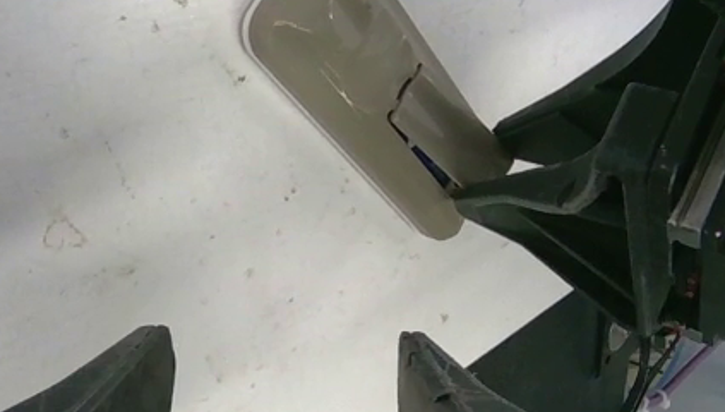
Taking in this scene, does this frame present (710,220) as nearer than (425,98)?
Yes

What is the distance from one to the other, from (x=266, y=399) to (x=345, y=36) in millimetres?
137

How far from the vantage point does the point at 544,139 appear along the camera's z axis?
0.869 ft

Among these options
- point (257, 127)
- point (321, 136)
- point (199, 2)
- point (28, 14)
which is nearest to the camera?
point (28, 14)

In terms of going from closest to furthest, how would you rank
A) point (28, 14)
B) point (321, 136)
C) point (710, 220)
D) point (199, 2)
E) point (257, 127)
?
point (710, 220) < point (28, 14) < point (199, 2) < point (257, 127) < point (321, 136)

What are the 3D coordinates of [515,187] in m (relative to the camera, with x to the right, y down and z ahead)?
(0.047, -0.005, 0.239)

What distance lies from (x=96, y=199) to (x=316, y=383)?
0.128 metres

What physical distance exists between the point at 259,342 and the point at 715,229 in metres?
0.163

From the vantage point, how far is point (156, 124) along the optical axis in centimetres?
21.8

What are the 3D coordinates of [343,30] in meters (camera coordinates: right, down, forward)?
(-0.006, -0.054, 0.235)

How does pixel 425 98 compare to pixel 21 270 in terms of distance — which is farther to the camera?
pixel 425 98

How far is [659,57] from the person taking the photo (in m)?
0.207

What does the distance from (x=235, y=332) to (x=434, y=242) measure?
108 millimetres

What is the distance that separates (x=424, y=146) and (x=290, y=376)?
10.1 centimetres

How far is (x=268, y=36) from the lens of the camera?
0.225 meters

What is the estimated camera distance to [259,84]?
0.242 metres

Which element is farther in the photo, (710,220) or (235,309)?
(235,309)

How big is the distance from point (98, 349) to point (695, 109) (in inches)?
6.83

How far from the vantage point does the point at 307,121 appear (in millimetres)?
260

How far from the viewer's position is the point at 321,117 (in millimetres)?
246

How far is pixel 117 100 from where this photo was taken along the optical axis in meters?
0.207

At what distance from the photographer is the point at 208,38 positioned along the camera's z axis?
224mm

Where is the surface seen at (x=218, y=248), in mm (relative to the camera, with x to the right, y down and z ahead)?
(-48, 14, 245)
